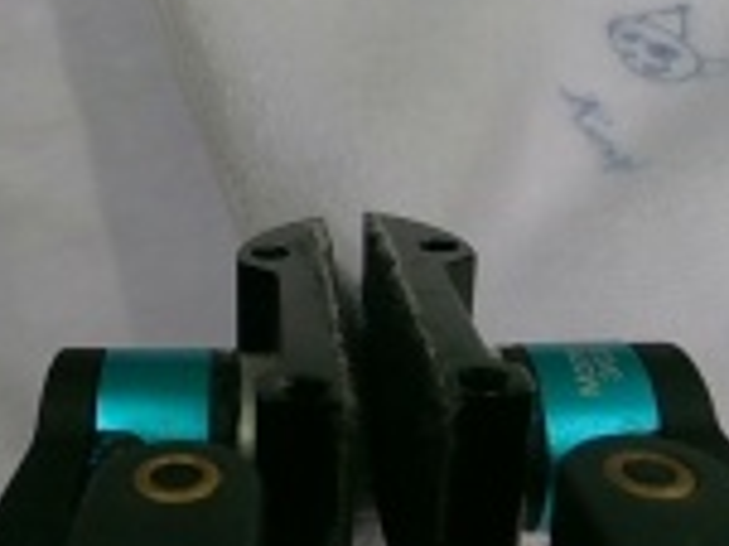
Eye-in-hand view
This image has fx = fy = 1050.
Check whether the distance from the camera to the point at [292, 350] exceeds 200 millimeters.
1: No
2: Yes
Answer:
1
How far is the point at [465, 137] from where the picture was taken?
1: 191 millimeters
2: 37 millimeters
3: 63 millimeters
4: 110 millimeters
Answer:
1
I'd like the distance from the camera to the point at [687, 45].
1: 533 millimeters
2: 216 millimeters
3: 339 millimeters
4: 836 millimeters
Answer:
2
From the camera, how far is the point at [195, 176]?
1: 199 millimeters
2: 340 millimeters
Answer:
1
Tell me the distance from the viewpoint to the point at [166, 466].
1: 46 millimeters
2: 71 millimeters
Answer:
2
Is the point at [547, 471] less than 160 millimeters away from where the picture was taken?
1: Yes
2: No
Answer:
1
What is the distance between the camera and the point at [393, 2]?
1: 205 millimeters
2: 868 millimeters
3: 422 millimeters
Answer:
1
